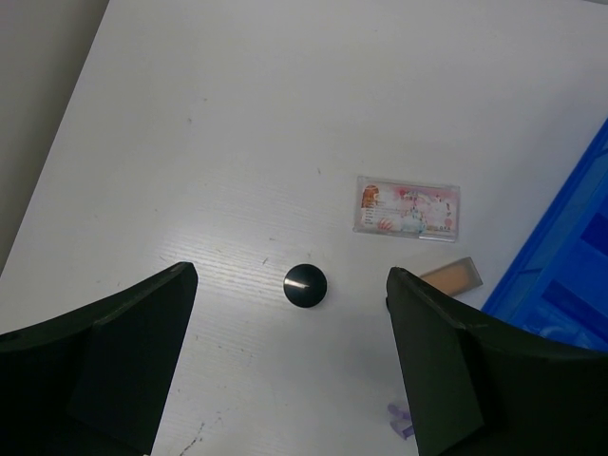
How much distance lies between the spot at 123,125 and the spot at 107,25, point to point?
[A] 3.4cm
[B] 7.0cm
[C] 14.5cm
C
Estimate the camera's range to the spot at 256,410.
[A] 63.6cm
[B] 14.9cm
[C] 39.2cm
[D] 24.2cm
C
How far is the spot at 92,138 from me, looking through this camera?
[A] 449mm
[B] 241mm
A
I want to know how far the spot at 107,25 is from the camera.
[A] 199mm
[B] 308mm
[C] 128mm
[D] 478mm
D
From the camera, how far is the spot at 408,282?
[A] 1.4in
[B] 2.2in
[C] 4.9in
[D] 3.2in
C
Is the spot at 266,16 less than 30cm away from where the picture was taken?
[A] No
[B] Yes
A
